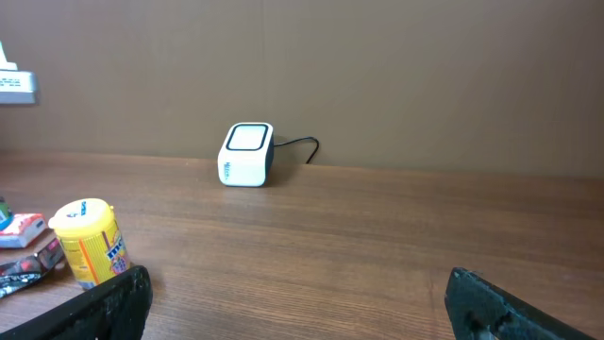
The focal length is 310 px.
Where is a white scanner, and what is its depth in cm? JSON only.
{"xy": [248, 145], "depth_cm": 57.0}
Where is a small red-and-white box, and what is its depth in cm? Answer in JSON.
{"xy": [28, 225], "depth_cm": 43.2}
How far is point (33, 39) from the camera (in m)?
0.68
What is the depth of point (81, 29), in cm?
65.0
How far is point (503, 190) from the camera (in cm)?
52.8
